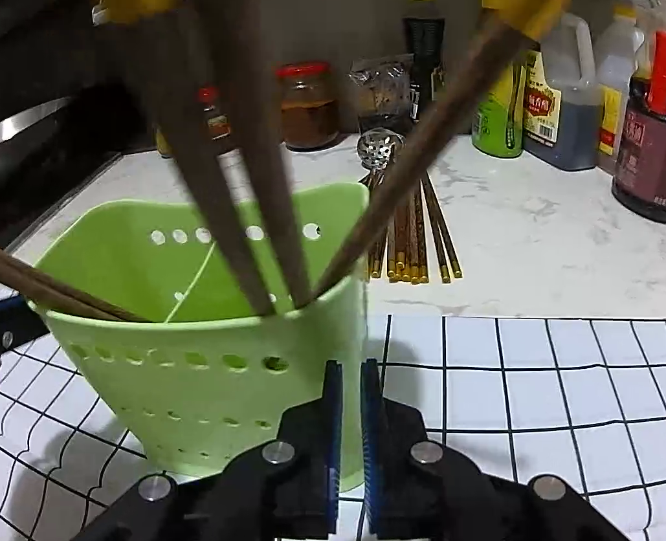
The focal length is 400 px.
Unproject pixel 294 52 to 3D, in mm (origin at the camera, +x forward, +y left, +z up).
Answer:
(564, 63, 346)

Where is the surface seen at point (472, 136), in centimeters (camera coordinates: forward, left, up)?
(55.7, -21.0, 20.5)

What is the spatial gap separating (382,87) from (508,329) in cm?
39.7

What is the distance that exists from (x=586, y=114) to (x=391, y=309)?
0.404 m

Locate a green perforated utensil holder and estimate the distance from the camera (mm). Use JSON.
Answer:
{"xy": [208, 376], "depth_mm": 134}

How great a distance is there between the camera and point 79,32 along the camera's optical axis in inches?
21.39

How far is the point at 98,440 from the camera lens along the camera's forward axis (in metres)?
0.215

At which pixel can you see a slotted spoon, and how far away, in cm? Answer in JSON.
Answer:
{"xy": [380, 151], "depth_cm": 50.4}

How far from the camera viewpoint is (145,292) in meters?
0.209

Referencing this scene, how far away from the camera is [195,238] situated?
0.197 metres

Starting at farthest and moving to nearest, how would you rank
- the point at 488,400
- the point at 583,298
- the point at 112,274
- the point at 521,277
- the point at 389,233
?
the point at 389,233 > the point at 521,277 > the point at 583,298 > the point at 488,400 > the point at 112,274

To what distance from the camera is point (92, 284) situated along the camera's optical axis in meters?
0.176

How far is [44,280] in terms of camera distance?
126mm

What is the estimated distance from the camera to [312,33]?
541 mm

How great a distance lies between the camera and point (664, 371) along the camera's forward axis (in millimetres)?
207

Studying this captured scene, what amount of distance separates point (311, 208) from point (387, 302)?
144 millimetres

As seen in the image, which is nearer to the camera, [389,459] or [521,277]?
[389,459]

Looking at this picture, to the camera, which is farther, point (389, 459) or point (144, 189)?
point (144, 189)

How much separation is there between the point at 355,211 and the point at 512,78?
0.427 meters
